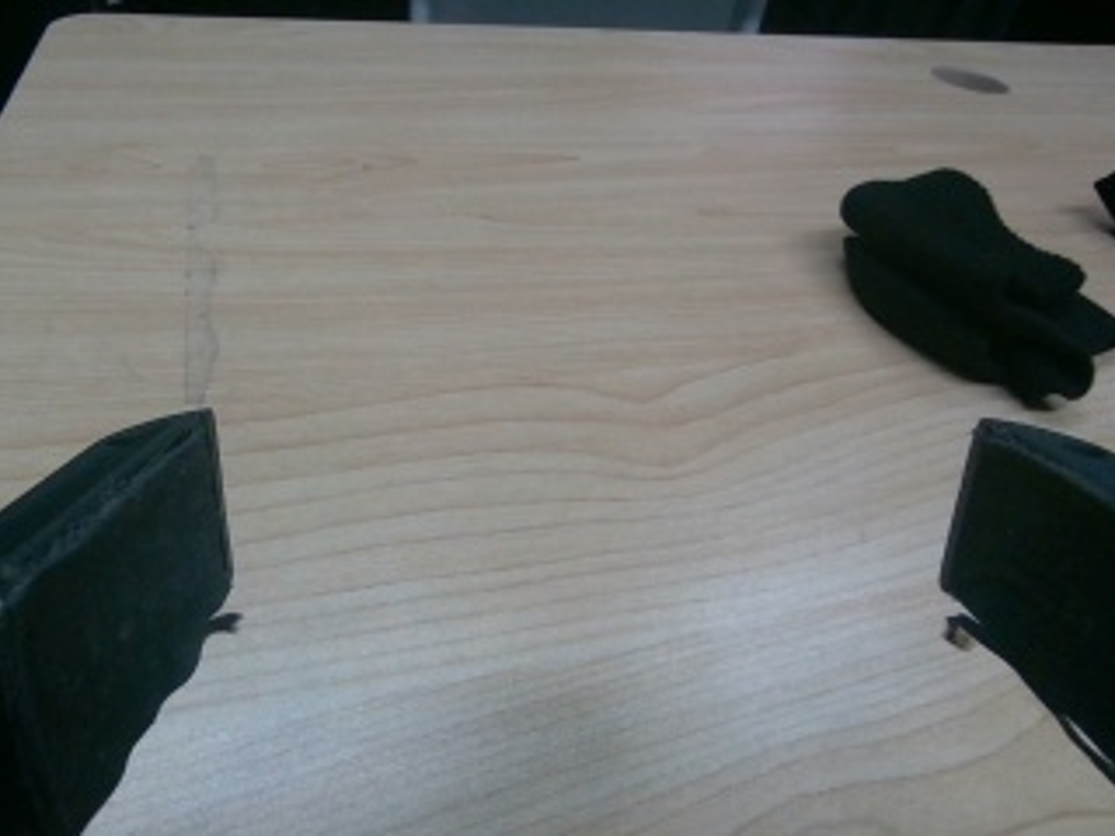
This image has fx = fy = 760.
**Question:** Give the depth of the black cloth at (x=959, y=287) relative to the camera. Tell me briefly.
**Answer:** Close to 23.4 cm.

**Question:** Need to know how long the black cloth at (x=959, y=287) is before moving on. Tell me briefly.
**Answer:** 10.0 cm or so.

